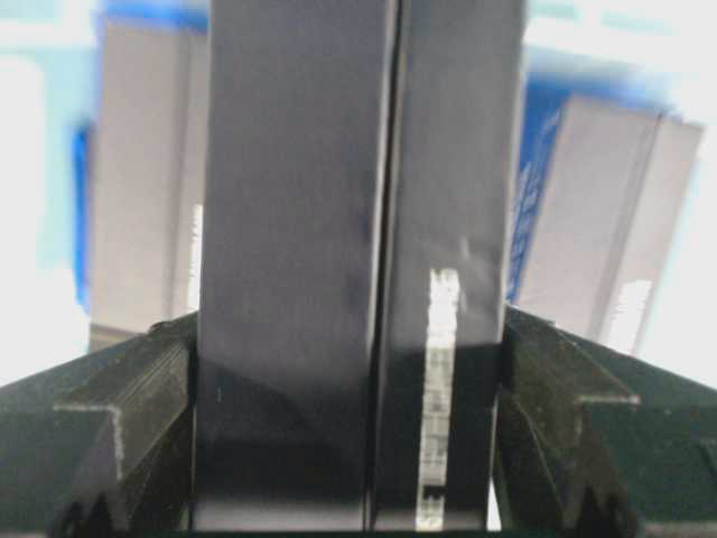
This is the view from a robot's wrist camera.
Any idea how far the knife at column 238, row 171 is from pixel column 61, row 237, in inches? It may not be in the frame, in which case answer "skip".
skip

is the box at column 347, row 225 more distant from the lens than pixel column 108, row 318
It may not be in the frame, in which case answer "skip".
No.

